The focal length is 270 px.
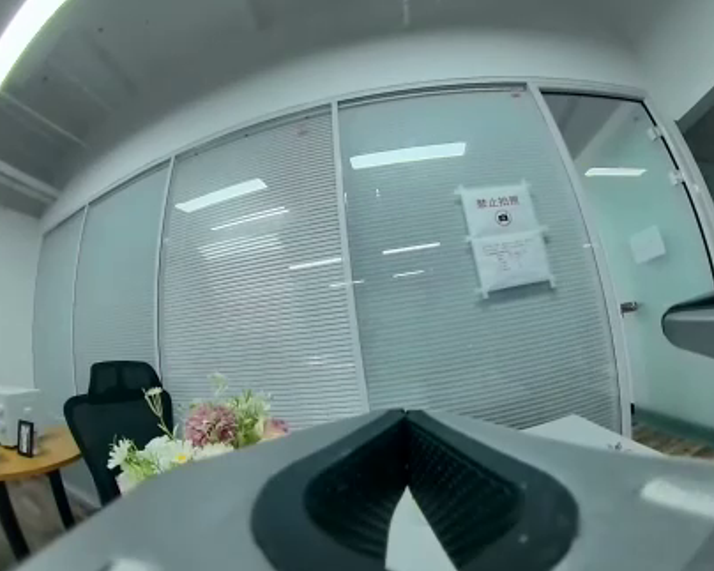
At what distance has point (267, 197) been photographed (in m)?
1.245

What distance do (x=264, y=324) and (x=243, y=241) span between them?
1.344 ft

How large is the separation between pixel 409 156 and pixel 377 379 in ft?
3.180

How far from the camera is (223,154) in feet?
4.532

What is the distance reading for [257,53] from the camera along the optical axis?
150.6 centimetres

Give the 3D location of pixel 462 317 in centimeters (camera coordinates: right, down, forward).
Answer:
(40.1, 12.5, 96.4)

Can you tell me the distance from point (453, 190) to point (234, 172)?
1.125 metres

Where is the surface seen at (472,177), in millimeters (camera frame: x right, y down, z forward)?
(495, -476, 1038)

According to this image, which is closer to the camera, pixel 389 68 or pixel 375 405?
pixel 375 405

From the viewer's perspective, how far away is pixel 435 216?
1.045m

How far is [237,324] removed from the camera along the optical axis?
1.167m

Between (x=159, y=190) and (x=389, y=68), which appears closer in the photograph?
(x=389, y=68)

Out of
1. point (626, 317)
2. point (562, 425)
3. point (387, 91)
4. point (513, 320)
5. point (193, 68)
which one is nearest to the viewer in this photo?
point (562, 425)

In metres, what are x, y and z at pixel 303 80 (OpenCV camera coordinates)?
(-0.354, -1.197, 1.345)

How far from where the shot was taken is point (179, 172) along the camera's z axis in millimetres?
1447

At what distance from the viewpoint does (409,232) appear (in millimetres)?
1058

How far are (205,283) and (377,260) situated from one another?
84.2 centimetres

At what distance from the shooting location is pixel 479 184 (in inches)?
40.39

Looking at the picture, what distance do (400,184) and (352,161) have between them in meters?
0.259

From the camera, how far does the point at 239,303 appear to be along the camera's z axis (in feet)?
3.877

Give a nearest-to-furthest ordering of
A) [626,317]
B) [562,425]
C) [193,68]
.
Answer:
[562,425] → [626,317] → [193,68]

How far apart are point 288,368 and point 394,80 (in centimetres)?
152.1

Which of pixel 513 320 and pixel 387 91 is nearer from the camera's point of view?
pixel 513 320
